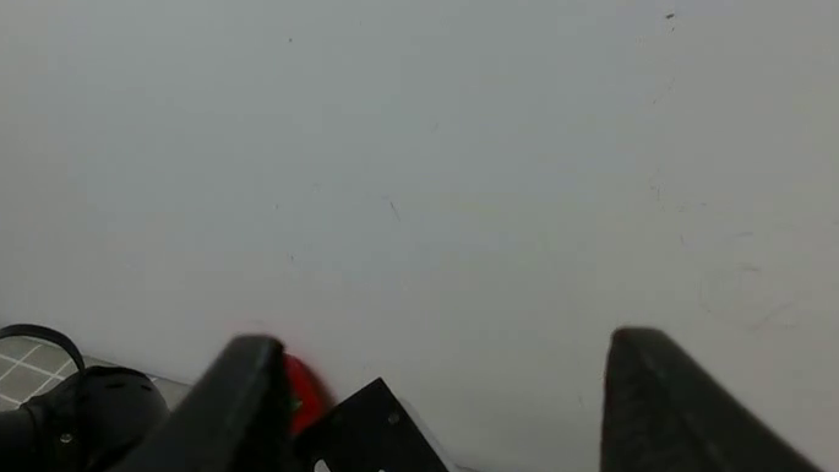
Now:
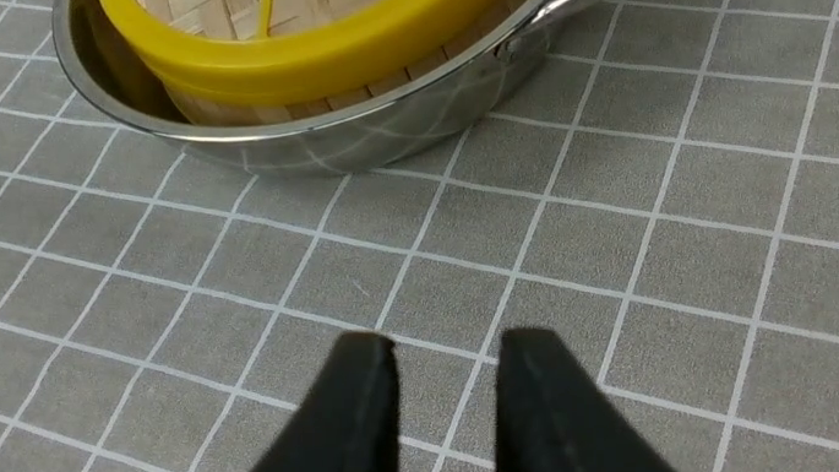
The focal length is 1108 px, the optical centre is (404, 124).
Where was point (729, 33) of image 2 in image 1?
out of view
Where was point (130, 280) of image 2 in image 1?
out of view
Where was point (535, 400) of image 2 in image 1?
on the gripper
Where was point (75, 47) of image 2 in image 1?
out of view
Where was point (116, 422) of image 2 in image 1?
out of view
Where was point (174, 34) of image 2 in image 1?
out of view
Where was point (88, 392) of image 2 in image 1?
out of view
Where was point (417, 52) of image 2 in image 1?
out of view
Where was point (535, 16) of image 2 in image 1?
out of view
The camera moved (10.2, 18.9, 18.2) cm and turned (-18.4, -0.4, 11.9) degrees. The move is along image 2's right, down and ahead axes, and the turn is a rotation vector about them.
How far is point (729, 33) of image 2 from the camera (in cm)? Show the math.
Match in image 1: out of view, so can't triangulate
Depth by eye ≈ 50.3 cm
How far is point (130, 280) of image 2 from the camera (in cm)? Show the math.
Match in image 1: out of view, so can't triangulate
Depth by eye ≈ 53.7 cm
